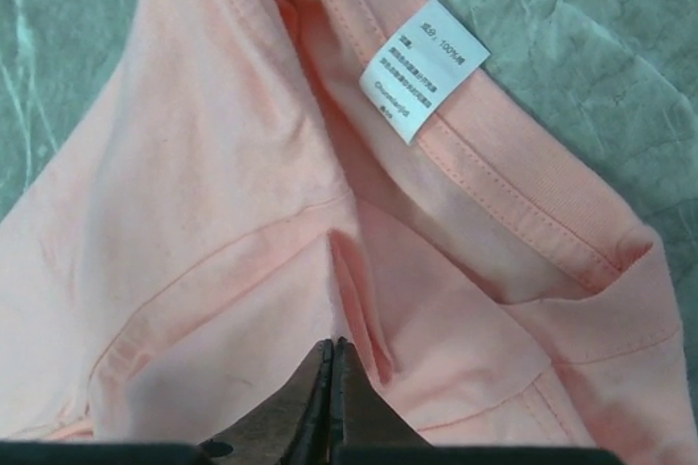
right or left: where does the pink cloth at 232,215 have to go to get to the white label at 432,53?
right

Does the white label at 432,53 exceed the width that fits between gripper fingers opened to 0.056 m? (Y/N)
N.

Toward the pink cloth at 232,215 in the image: is the white label at 432,53 moved up or down?
down

